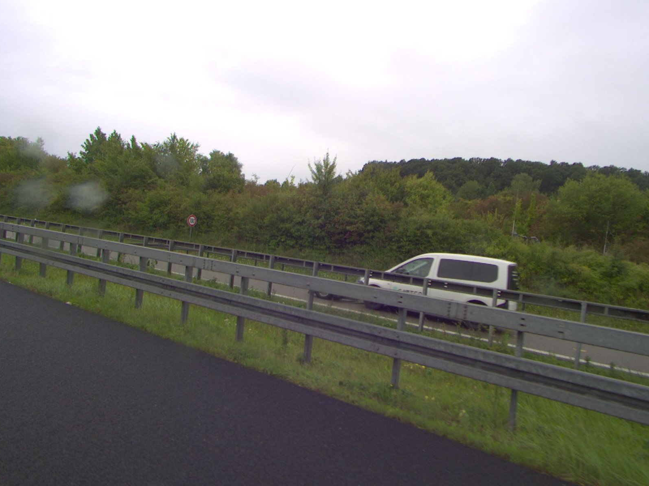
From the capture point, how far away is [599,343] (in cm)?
370

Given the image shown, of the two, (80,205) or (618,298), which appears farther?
(80,205)

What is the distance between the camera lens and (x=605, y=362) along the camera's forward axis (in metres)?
7.58

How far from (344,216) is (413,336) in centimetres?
1708

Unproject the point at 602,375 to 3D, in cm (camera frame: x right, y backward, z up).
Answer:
(436, -620, -201)

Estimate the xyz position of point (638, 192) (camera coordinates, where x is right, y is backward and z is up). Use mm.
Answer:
(32619, -41525, 5060)

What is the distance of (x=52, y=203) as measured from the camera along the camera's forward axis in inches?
1699

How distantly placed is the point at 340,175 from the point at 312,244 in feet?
15.9

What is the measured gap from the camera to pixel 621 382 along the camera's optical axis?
6048mm

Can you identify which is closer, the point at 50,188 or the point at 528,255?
the point at 528,255

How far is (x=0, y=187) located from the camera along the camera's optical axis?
55879 millimetres

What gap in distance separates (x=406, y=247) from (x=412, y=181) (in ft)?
21.7

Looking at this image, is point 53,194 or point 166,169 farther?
point 53,194

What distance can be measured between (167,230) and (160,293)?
29.1 meters

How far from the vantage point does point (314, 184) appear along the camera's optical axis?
85.8ft

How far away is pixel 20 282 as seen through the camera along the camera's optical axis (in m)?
8.87

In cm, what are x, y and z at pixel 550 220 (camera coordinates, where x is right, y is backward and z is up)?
(2664, -4714, 257)

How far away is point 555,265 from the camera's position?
1850 cm

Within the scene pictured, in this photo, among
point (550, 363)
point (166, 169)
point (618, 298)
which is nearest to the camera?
point (550, 363)

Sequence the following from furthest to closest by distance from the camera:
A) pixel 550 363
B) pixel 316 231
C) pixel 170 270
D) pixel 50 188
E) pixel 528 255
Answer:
pixel 50 188
pixel 316 231
pixel 528 255
pixel 170 270
pixel 550 363

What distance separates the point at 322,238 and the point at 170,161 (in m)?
22.7

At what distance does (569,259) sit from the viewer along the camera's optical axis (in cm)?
1880

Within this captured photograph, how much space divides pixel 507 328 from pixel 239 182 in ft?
116
